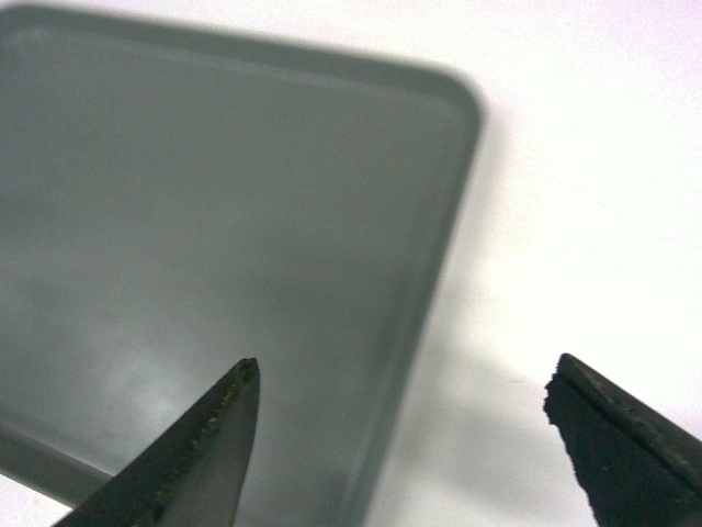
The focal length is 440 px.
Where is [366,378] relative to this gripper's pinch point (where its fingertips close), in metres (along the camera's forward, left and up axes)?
(0.085, 0.006, -0.022)

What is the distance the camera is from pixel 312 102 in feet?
0.831

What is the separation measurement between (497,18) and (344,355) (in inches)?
8.76

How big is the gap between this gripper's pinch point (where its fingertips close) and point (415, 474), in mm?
92

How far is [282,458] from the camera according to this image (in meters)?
0.178

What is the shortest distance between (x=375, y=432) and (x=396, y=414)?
0.011m

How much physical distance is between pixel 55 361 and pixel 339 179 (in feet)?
0.539

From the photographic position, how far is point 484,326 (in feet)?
0.631

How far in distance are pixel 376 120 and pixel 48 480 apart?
0.229 metres

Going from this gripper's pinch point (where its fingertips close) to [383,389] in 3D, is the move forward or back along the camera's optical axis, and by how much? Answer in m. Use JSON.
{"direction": "forward", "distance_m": 0.082}

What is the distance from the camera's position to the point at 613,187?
21.3 centimetres

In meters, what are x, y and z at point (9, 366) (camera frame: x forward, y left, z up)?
(0.210, 0.169, -0.046)

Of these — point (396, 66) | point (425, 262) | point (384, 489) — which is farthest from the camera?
point (396, 66)

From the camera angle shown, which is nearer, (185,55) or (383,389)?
(383,389)

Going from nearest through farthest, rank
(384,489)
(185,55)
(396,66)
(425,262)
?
(384,489) → (425,262) → (396,66) → (185,55)

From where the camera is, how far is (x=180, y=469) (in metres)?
0.067

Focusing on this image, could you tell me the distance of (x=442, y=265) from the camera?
0.202 meters

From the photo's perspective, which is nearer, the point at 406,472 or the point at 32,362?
the point at 406,472

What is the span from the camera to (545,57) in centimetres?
24.9

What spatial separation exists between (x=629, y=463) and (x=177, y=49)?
0.318 m

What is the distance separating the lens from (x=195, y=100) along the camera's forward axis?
0.870 feet

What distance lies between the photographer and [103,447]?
0.621ft

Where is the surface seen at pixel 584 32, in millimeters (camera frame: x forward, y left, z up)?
(253, -130, 138)

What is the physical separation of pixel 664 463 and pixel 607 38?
10.24 inches

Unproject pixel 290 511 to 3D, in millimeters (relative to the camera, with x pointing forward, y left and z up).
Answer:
(170, 27, -93)

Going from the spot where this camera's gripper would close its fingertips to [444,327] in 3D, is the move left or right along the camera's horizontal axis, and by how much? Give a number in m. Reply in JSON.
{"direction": "right", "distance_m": 0.029}

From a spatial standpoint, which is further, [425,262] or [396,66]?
[396,66]
